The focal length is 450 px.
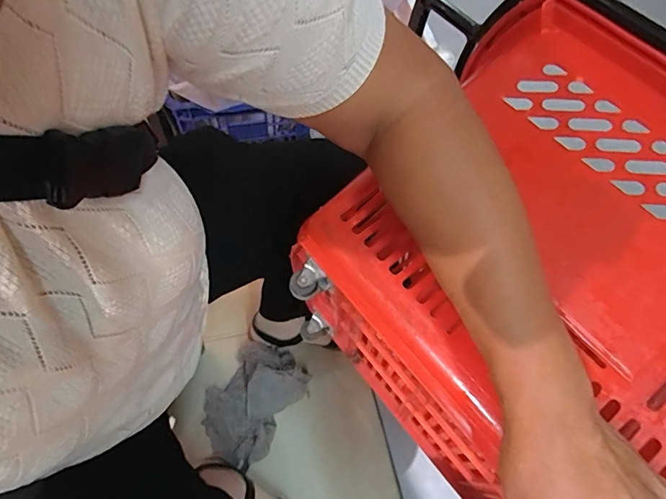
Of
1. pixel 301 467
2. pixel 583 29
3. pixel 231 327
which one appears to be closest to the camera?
pixel 583 29

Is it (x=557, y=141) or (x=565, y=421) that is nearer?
(x=565, y=421)

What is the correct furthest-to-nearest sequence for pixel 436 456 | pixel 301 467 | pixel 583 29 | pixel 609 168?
pixel 301 467, pixel 436 456, pixel 583 29, pixel 609 168

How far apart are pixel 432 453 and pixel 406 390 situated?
9.1 centimetres

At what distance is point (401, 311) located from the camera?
0.336 m

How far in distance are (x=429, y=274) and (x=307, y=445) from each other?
1.931 ft

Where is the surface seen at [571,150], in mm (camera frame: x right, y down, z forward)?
(197, -82, 369)

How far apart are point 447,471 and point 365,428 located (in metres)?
0.389

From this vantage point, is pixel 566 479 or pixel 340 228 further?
pixel 340 228

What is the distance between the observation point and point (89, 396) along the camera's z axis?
0.913ft

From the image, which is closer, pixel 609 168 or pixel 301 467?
pixel 609 168

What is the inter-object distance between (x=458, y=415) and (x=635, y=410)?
0.377ft

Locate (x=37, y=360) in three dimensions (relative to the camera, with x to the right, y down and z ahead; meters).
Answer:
(-0.154, 0.058, 0.233)

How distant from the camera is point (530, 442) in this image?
254 millimetres

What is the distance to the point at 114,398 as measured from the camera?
308 mm

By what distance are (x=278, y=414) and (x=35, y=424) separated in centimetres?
60.3

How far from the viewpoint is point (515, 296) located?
0.879 feet

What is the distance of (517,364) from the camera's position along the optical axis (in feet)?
0.851

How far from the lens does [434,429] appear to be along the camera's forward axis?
1.344 feet

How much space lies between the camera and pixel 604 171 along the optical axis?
0.362m

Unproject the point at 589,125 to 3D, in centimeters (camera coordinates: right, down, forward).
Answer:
(21.7, -10.5, 37.7)

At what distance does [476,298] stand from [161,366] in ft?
0.861

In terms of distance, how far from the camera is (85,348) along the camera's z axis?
0.875ft
